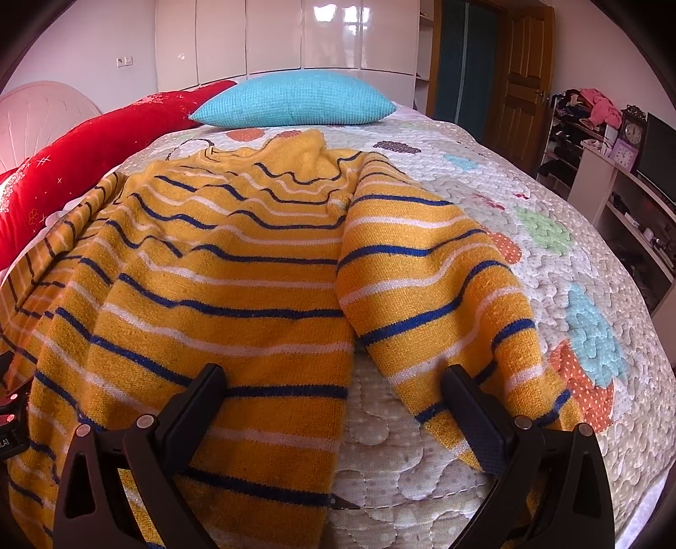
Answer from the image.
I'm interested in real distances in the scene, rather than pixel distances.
Can you estimate how far point (519, 179) is from point (371, 87)? Tell me briefly.
Estimated: 359 mm.
Give the 3D distance separating point (131, 281) and point (345, 123). Tell me briefly.
About 524 mm apart.
what's the gap in depth from point (131, 281) to point (371, 87)
Answer in a sentence.
Depth difference is 307 mm.
Depth-wise, which is further back, point (186, 123) or point (345, 123)? Tell me briefly.
Point (186, 123), I'd say.
I'd like to know the distance between point (186, 123) and point (274, 430). Answer in a sentence.
They're about 939 mm apart.
point (274, 430) or point (519, 179) nearer to camera
Answer in a sentence.
Point (274, 430) is closer.
Estimate how far from the lens point (164, 358) is. Answer in a sentence.
Its depth is about 100 mm.
